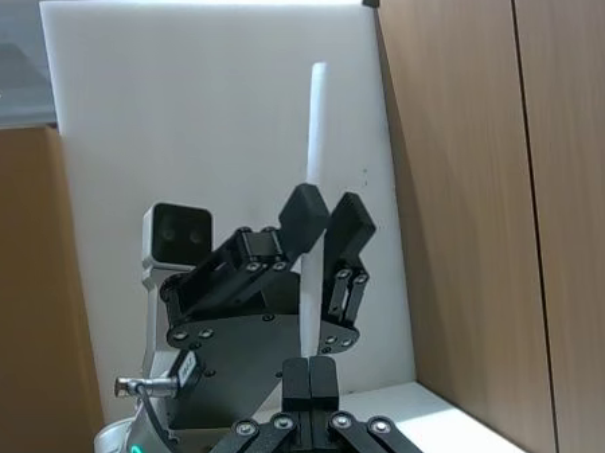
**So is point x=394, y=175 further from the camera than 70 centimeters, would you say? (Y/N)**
Y

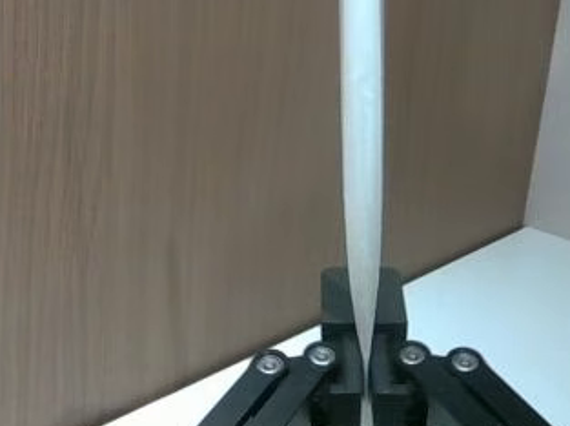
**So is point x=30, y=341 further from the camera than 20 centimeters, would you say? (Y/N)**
Y

